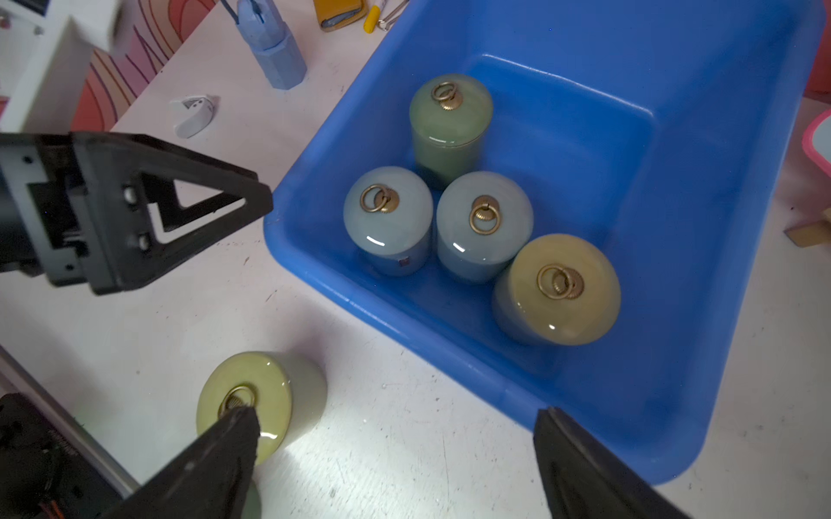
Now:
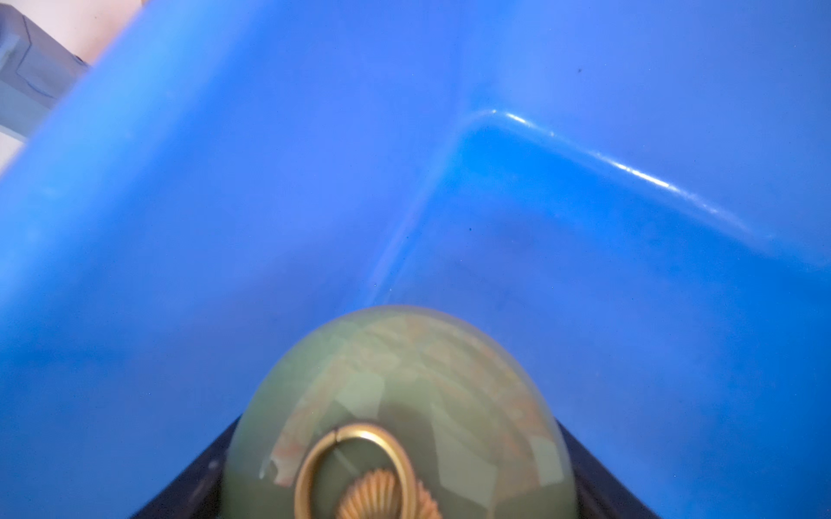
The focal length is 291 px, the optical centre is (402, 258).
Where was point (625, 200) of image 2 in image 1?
[539, 84]
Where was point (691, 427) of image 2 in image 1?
[564, 159]
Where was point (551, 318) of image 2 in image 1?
[508, 129]
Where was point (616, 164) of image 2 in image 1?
[535, 70]
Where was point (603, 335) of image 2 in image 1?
[530, 132]
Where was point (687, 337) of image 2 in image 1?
[563, 130]
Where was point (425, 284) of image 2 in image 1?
hidden
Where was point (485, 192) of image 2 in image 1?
hidden
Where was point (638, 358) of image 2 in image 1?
[543, 139]
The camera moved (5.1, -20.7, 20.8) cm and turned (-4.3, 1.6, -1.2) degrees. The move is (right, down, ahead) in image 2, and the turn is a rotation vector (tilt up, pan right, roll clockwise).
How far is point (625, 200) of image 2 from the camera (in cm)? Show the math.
In image 1: (539, 84)
Lens distortion: small, but non-square pixels can throw off triangulation
Estimated depth ~ 16.0 cm
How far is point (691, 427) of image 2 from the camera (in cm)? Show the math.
In image 1: (564, 159)
Lens distortion: small, but non-square pixels can throw off triangulation
Estimated depth ~ 13.8 cm
